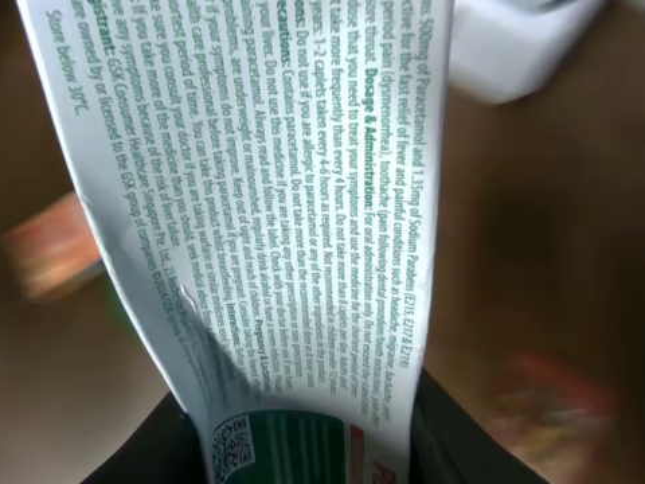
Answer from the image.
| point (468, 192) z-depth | 0.298 metres. |
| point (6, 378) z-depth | 0.276 metres. |
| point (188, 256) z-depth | 0.063 metres. |
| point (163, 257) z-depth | 0.063 metres. |
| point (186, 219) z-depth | 0.061 metres. |
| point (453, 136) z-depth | 0.311 metres. |
